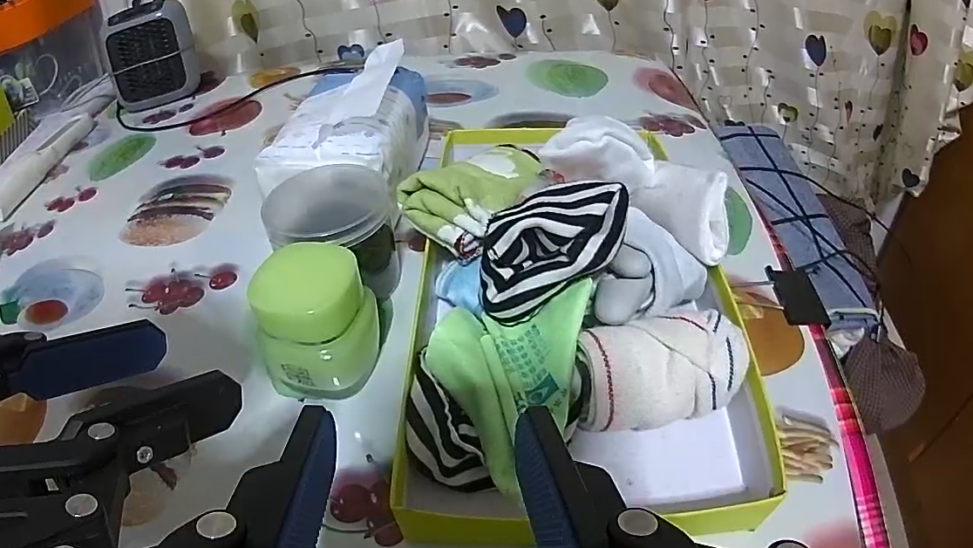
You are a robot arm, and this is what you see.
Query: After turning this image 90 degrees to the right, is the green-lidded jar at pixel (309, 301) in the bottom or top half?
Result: Top.
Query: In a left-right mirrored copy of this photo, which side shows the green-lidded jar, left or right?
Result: Right.
